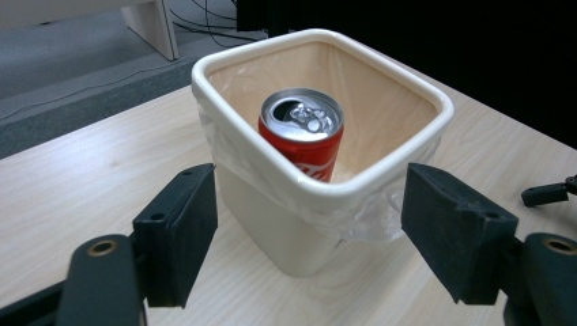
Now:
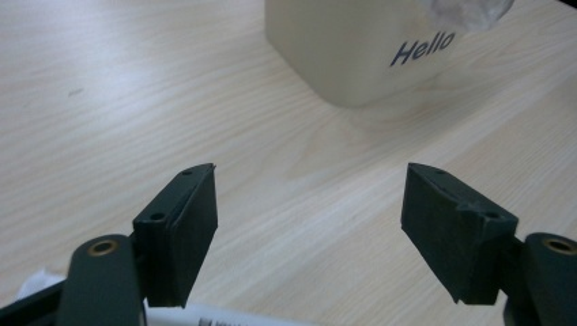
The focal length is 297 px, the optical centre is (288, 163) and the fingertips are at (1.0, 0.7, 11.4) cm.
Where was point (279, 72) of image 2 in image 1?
[239, 244]
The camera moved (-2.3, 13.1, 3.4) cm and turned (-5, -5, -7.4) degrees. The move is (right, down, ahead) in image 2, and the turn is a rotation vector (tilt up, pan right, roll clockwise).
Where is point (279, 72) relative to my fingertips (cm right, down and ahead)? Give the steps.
Match in image 1: (239, 244)
Lens distortion: small
With the camera's turn undone = (239, 244) rotated by (5, 5, 7.4) degrees = (258, 211)
Shift in y = 211 - 72 = 139 px
Pixels from centre = 211 - 163 = 48 px
Depth = (focal length * move down - pixels from centre * move ahead) / shift = (297 * 13.1 - 48 * 3.4) / 139 = (3890.7 - 163.2) / 139 = 3727.5 / 139 = 26.8 cm
Right of the camera = (x - centre x) * depth / focal length = (279 - 288) * 26.8 / 297 = -0.8 cm
Down from the camera = (y - centre y) * depth / focal length = (72 - 163) * 26.8 / 297 = -8.2 cm
Offset = (right, down, depth) - fingertips = (-0.8, -8.2, 26.8) - (1.0, 0.7, 11.4) = (-1.8, -8.9, 15.4) cm
Would the fingertips close on that exact spot? no
